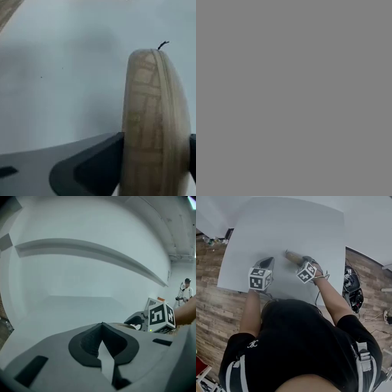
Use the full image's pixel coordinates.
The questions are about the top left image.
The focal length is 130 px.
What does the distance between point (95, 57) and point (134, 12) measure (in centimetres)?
32.6

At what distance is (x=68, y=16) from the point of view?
1.288 ft

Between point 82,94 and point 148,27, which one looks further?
point 148,27

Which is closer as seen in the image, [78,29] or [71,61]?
[71,61]

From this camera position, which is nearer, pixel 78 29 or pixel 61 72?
pixel 61 72

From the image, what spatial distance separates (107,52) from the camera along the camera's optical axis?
0.308 meters

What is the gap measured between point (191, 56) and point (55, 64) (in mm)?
385

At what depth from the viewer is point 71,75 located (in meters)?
0.271

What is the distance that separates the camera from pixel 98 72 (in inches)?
10.84

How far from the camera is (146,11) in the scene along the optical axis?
0.472 meters

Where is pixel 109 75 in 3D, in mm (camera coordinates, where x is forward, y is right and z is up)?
(272, 22, 44)

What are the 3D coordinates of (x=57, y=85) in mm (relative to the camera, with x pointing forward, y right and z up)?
(260, -75, 21)

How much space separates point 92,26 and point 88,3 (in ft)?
0.606

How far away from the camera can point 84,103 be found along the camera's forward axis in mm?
240

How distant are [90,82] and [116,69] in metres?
0.063

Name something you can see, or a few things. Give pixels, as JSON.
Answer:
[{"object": "glasses case", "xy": [154, 108]}]

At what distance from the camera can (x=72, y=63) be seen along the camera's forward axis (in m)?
0.287

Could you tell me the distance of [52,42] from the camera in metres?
0.322
